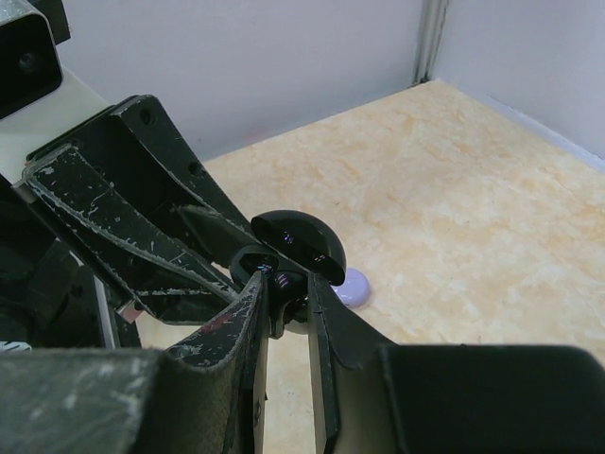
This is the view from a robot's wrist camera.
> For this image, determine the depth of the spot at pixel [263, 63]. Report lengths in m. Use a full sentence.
From the lens, the spot at pixel [263, 63] is about 0.66 meters away.
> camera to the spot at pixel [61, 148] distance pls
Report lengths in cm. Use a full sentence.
The distance between the lens and the spot at pixel [61, 148] is 15 centimeters.
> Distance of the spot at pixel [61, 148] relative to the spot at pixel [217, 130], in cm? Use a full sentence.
The distance from the spot at pixel [217, 130] to the spot at pixel [61, 148] is 58 centimeters.
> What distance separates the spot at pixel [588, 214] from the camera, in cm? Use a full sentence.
From where the picture was taken, the spot at pixel [588, 214] is about 52 centimeters away.
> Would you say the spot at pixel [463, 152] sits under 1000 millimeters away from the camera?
yes
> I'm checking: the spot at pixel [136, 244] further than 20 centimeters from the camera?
no
